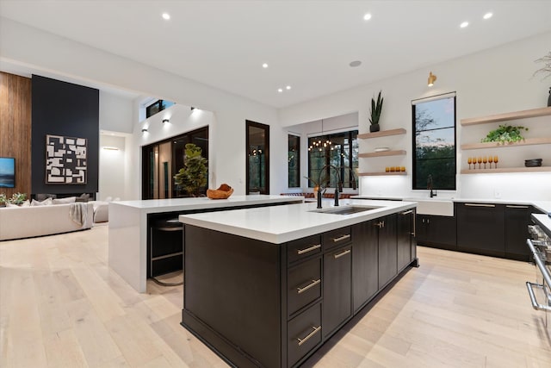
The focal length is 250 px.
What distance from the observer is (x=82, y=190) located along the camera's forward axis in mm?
7859

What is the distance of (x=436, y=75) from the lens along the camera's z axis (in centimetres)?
464

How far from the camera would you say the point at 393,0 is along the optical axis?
301 centimetres

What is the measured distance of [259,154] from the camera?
7016mm

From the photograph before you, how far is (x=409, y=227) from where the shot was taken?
10.3 feet

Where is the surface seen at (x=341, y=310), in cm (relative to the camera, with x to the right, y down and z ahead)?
(47, 91, 178)

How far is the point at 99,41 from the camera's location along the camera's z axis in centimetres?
384

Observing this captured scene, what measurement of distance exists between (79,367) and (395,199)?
4848 millimetres

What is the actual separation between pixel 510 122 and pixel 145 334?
5634 mm

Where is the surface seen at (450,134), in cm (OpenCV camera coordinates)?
(331, -93, 467)

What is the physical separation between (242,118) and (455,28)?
449 cm

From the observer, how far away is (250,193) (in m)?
6.78

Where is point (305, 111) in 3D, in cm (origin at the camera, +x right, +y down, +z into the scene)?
(82, -199, 679)

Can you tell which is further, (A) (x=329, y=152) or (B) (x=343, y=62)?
(A) (x=329, y=152)

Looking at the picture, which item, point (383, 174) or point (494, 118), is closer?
point (494, 118)

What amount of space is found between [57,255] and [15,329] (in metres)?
2.53

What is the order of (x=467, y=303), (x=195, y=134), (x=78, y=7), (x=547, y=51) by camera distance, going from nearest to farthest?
1. (x=467, y=303)
2. (x=78, y=7)
3. (x=547, y=51)
4. (x=195, y=134)

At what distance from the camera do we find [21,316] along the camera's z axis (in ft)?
6.85

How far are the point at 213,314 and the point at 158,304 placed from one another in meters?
0.97

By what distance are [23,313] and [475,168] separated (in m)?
6.13

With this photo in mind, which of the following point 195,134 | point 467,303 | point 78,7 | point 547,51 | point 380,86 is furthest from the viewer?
point 195,134

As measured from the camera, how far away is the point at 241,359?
4.85 feet

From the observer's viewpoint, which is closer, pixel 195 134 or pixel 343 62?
pixel 343 62
